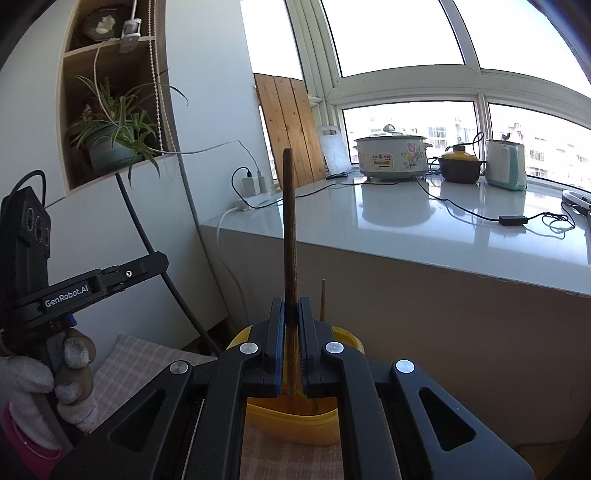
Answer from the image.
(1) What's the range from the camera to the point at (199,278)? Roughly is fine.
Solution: 60 centimetres.
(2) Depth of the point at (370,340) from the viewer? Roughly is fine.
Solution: 32 centimetres.
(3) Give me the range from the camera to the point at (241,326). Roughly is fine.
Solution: 65 centimetres.
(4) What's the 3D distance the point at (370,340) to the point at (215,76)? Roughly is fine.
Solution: 74 centimetres.
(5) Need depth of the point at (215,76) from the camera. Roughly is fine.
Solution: 50 centimetres.
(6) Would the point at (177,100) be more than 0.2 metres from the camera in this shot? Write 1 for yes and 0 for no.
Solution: 1
